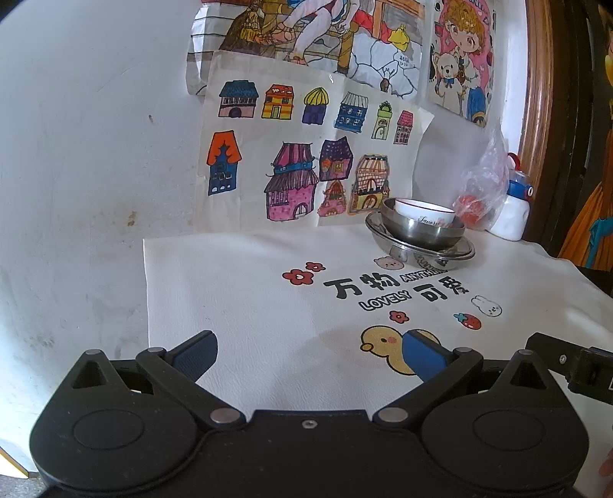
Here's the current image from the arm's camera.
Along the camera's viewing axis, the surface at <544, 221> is 66.2cm out.
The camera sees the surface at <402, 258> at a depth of 35.6cm.
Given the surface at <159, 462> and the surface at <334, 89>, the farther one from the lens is the surface at <334, 89>.
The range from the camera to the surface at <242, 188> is 36.1cm.
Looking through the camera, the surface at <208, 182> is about 33.5cm away.
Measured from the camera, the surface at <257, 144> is 34.2cm away.
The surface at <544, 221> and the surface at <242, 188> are 87.5cm apart.
